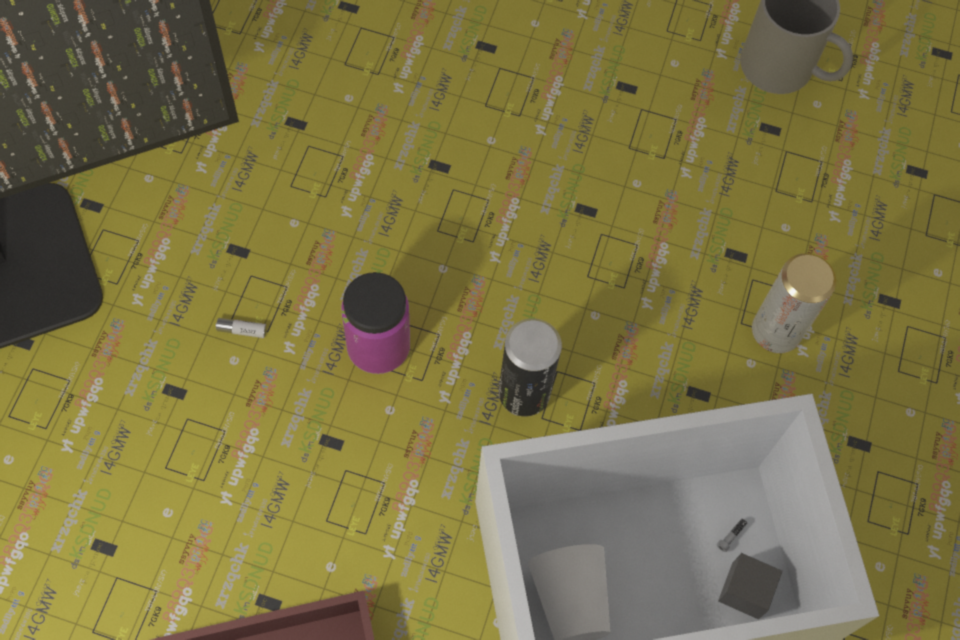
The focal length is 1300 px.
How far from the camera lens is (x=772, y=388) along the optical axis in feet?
4.412

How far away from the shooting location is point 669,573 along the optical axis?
1.259m

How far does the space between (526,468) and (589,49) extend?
57.1 cm

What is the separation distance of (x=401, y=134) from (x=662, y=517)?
0.513m

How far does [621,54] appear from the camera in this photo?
150.9 centimetres

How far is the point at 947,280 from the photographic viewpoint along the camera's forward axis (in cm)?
140.4

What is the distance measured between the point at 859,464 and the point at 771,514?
110 millimetres

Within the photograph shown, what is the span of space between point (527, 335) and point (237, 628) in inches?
14.81

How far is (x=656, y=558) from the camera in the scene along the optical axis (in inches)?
49.77

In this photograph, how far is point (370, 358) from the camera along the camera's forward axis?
1.293m

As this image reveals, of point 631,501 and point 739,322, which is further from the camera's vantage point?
point 739,322

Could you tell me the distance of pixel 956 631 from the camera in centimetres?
124.9

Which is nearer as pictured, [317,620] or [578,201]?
[317,620]

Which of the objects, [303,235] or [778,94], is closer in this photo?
[303,235]

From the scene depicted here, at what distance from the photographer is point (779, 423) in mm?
1179

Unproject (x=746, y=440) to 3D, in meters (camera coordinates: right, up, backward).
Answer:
(0.248, -0.112, -1.210)

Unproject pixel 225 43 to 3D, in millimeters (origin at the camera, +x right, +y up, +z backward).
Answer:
(-293, 318, -1495)
